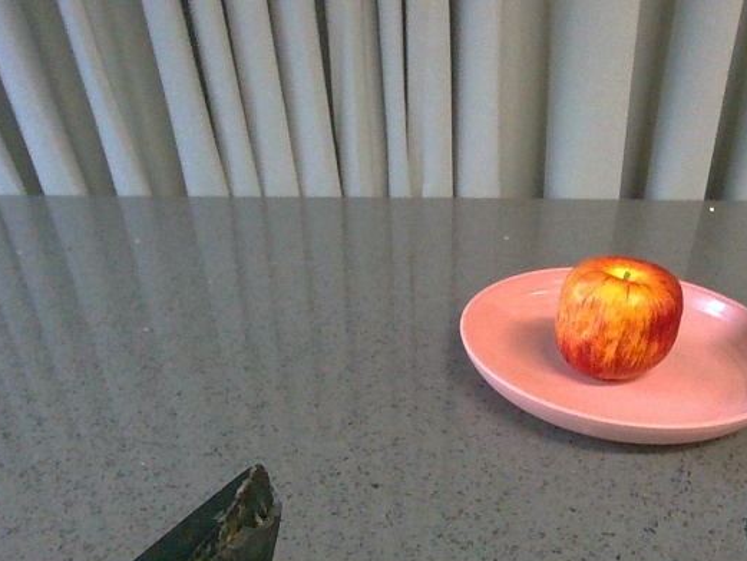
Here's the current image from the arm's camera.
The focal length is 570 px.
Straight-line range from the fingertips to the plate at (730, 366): 29.8 cm.
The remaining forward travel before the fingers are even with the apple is 19.5 cm.
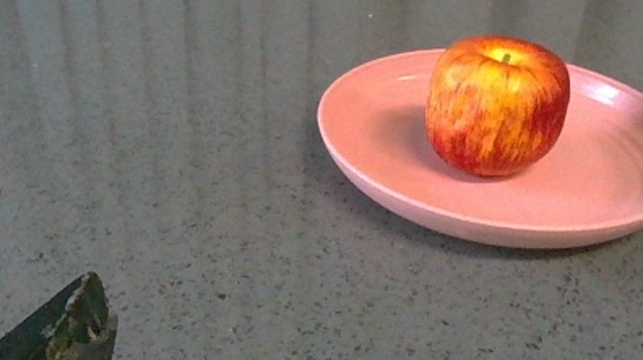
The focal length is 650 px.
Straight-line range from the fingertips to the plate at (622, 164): 29.3 cm.
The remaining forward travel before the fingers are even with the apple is 19.6 cm.
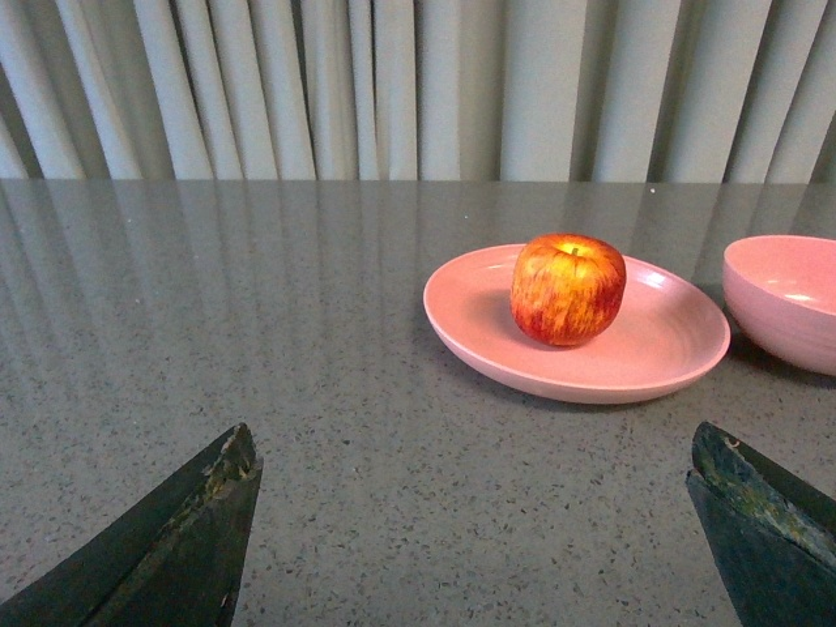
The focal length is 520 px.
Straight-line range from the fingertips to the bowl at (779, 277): 38.2 cm.
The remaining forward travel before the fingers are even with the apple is 19.7 cm.
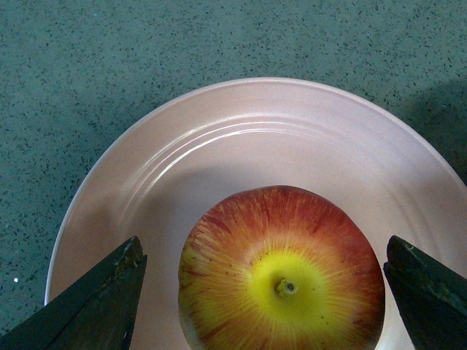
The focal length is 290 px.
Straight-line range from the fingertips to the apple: 1.7 cm.
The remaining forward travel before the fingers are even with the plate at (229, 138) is 8.0 cm.
